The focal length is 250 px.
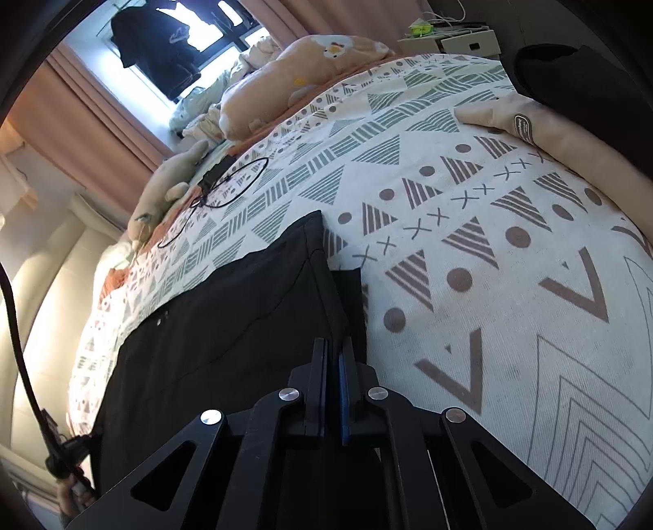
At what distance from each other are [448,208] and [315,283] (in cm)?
10.8

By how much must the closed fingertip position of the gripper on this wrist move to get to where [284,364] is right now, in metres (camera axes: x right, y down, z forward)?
(-0.029, 0.015, 0.017)

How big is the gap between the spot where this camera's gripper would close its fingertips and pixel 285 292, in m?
0.062

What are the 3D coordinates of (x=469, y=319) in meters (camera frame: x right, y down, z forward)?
(0.071, 0.020, 0.114)

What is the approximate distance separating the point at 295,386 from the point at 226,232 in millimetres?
340

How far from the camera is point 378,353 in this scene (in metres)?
0.137

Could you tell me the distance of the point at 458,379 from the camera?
10.5 cm

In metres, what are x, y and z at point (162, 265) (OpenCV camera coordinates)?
(-0.400, -0.036, 0.503)

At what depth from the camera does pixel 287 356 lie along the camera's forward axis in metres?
0.148

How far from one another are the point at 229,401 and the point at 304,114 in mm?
558

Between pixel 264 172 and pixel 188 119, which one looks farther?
pixel 188 119

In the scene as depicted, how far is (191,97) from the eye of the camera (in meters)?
1.175

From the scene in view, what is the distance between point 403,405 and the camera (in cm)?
6.9

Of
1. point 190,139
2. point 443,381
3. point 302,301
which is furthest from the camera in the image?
point 190,139

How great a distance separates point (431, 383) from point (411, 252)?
8.4cm

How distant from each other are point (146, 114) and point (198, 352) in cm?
166.3

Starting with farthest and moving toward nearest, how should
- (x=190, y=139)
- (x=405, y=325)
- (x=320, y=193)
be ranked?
(x=190, y=139)
(x=320, y=193)
(x=405, y=325)

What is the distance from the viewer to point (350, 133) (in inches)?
12.65

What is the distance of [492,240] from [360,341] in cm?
9.9

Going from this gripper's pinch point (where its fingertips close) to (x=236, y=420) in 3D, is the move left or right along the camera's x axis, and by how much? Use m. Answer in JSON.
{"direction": "left", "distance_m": 0.031}

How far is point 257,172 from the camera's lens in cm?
44.8

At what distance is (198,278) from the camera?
34.0 cm

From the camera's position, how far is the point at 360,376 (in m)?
0.088

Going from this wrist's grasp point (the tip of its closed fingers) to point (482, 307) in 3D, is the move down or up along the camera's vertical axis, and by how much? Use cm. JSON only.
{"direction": "up", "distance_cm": 2.3}

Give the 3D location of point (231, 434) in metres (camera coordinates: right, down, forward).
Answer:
(-0.030, 0.046, 0.061)

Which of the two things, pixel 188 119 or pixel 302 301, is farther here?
pixel 188 119

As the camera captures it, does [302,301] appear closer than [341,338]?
No
